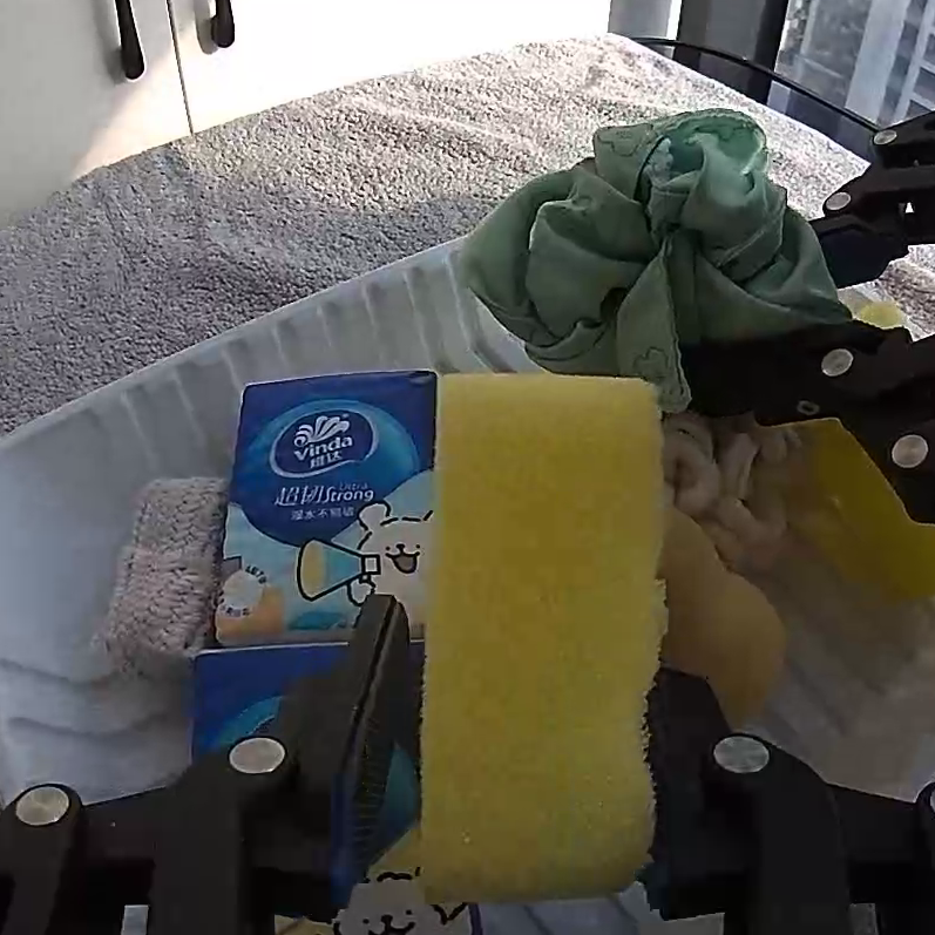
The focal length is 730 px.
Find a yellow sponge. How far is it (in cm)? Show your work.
Pixel: (548, 465)
Edges: (428, 634), (658, 645)
Apparent span = sqrt((658 - 428)^2 + (645 - 634)^2) = 230 px
Actual span ≈ 3.1 cm
Distance = focal length * actual span / apparent span = 730 * 3.1 / 230 = 9.8 cm
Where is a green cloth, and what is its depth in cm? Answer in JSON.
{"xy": [665, 243], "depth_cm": 14.8}
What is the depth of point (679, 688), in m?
0.093
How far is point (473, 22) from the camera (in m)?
0.495
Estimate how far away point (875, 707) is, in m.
0.153
